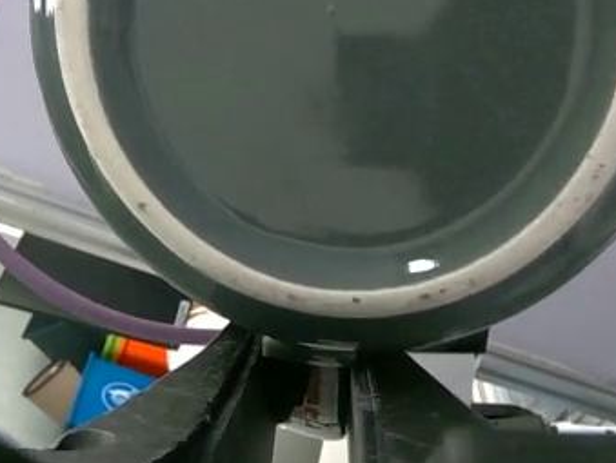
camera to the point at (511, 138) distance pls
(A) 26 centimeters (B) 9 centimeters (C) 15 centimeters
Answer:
B
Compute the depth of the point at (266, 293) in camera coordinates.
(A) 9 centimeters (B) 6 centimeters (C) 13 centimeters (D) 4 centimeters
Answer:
A
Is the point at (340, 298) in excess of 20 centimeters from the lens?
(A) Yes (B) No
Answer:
B
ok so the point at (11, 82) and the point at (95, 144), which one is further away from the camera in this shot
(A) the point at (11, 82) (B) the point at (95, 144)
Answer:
A
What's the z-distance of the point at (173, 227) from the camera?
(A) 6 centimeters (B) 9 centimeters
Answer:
B
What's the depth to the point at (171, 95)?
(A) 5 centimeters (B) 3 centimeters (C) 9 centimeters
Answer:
C
